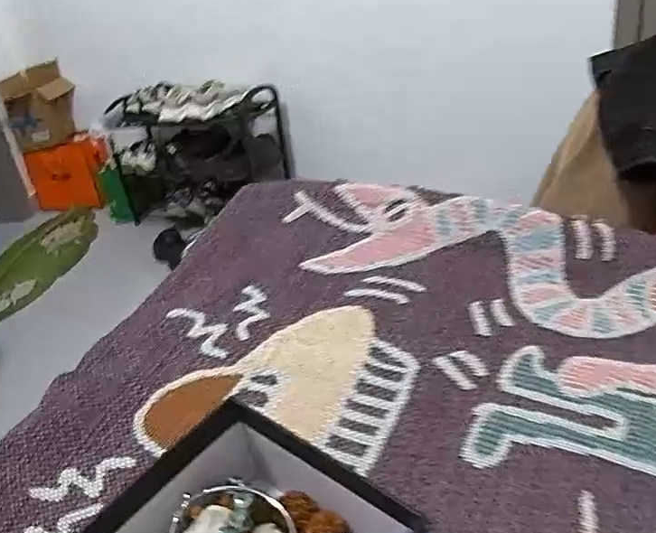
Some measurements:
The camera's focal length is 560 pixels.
**Question:** Give an estimate of the distance between the spot at pixel (135, 172) and the spot at pixel (101, 103).
[A] 1.5 feet
[B] 2.4 feet
**Answer:** [A] 1.5 feet

**Question:** Say which is more distant from the camera: the spot at pixel (101, 103) or the spot at pixel (180, 445).
[A] the spot at pixel (180, 445)
[B] the spot at pixel (101, 103)
**Answer:** [B] the spot at pixel (101, 103)

**Question:** Depth reading at the spot at pixel (135, 172)?
[A] 3.3 feet
[B] 6.6 feet
**Answer:** [B] 6.6 feet

**Question:** Give an estimate of the distance between the spot at pixel (501, 29) and the spot at pixel (180, 445).
[A] 30.3 feet
[B] 9.1 feet
[C] 5.0 feet
[D] 16.6 feet
**Answer:** [C] 5.0 feet

